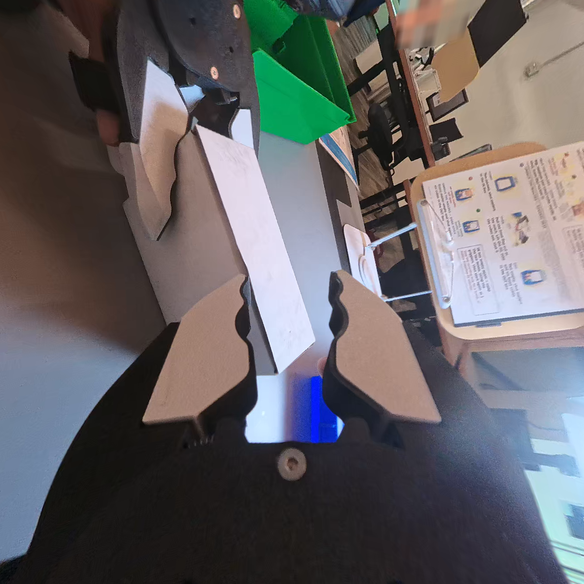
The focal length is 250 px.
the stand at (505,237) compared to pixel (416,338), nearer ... pixel (416,338)
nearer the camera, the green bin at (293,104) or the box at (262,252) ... the box
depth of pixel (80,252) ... 17.3 centimeters
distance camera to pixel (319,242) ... 45.4 centimeters
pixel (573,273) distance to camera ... 41.0 centimeters
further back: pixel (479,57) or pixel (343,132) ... pixel (479,57)
